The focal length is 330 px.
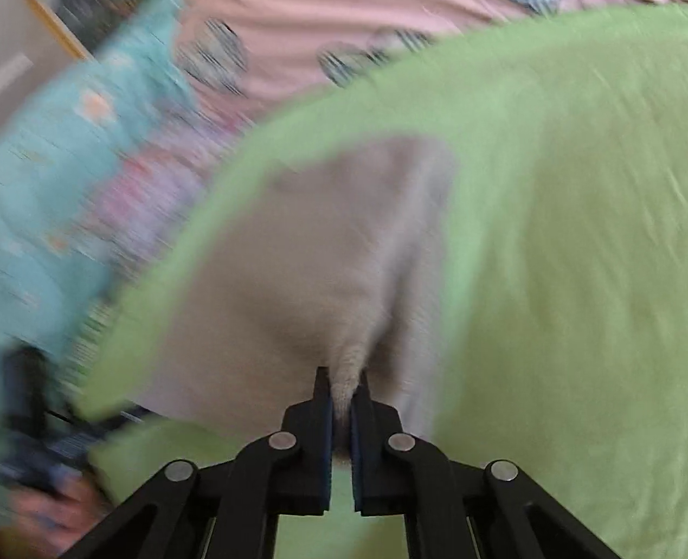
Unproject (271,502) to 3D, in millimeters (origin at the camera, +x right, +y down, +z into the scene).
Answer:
(-16, 49, 60)

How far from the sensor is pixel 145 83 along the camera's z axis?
1.966ft

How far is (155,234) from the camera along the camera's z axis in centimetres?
60.0

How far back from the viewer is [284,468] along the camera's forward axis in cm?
7.2

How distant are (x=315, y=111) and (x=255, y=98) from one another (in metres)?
0.20

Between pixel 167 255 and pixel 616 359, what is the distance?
65.8 centimetres

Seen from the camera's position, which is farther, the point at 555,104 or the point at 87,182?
the point at 87,182

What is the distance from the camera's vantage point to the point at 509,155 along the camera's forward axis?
255mm

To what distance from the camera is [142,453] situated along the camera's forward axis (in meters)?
0.27

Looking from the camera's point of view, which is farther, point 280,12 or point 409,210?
point 280,12

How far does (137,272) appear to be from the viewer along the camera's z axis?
0.60 meters

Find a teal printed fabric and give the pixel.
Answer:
[16, 204]

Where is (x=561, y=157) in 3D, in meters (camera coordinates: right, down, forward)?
(0.178, -0.101, 0.216)

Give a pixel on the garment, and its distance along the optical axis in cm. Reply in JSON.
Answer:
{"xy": [320, 258], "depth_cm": 21.6}

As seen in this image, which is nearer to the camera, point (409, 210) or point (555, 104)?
point (409, 210)

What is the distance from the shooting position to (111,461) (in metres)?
0.28

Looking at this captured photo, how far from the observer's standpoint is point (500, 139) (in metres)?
0.27

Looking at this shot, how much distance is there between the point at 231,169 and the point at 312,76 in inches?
9.45

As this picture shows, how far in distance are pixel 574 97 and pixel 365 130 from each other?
25.6 centimetres
